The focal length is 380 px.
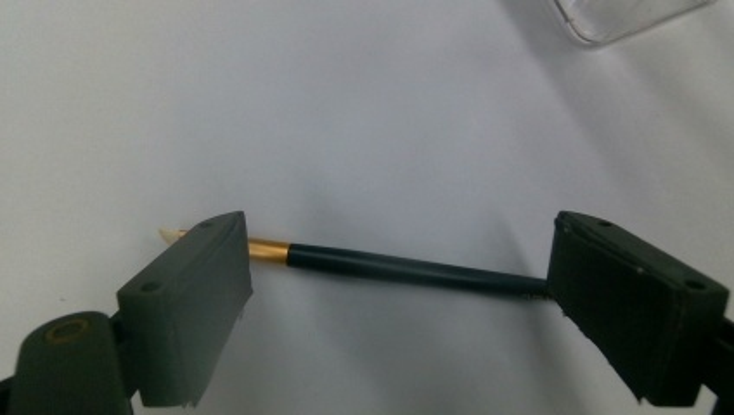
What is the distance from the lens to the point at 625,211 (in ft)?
0.400

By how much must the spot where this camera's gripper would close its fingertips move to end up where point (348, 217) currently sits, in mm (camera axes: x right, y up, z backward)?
(-15, 3, -13)

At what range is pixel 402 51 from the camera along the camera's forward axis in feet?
0.447

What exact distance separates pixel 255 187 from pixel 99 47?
3.32 inches

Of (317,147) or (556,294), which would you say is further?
(317,147)

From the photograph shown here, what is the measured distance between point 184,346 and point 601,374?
117mm

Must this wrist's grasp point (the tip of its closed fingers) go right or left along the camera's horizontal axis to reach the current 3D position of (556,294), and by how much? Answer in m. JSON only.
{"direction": "right", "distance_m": 0.037}

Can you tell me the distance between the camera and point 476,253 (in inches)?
4.78

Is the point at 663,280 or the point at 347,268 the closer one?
the point at 663,280

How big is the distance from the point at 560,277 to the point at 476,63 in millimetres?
82

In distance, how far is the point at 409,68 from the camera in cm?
13.5

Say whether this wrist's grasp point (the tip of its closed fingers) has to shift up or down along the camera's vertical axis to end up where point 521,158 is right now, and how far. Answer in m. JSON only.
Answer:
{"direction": "up", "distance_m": 0.023}

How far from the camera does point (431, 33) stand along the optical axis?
137mm

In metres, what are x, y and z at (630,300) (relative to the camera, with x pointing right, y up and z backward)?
(0.048, -0.017, -0.068)

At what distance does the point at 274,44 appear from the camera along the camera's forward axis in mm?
139

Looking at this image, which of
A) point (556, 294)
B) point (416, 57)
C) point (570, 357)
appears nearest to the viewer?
point (556, 294)

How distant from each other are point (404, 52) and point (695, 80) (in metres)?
0.101

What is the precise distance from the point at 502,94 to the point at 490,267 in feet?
0.198

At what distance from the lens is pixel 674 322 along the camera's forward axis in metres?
0.060

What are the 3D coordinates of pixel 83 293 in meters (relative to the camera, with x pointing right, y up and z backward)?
(-0.094, -0.029, -0.124)

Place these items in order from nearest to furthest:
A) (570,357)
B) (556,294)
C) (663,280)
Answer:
1. (663,280)
2. (556,294)
3. (570,357)

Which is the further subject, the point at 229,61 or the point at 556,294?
the point at 229,61

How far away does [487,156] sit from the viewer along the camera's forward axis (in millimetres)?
127

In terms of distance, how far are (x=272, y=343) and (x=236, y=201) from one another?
4.8 cm

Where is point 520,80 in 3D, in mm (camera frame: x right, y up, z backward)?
(54, 45, -132)

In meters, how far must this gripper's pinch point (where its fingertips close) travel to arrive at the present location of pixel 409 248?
0.013

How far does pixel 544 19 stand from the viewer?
13.6 cm
